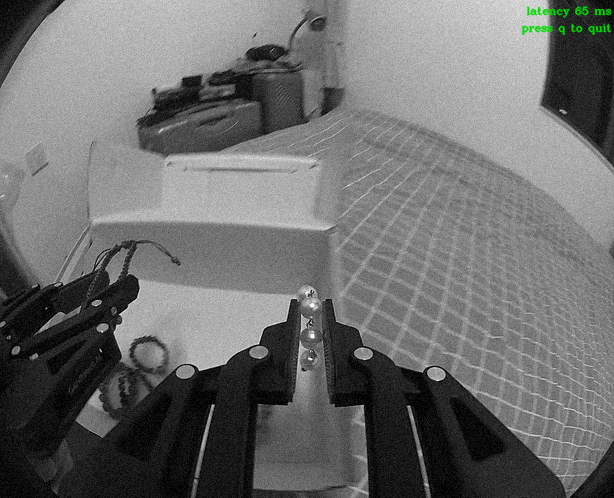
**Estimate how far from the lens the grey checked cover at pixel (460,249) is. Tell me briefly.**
Close to 454 mm.

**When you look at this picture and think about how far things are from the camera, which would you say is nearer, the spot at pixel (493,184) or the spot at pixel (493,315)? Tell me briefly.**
That's the spot at pixel (493,315).

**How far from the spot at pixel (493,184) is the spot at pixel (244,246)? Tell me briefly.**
About 919 mm.

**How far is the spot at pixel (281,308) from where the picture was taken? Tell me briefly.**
I'd estimate 307 mm.

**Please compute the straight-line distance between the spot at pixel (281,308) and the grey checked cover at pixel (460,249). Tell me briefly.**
Roughly 406 mm.

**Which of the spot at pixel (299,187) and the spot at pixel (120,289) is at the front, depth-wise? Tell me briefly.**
The spot at pixel (120,289), by the look of it.

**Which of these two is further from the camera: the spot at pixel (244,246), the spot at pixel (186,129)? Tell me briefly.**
The spot at pixel (186,129) sits farther back.

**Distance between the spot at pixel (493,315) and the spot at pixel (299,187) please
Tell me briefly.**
It comes to 445 mm.

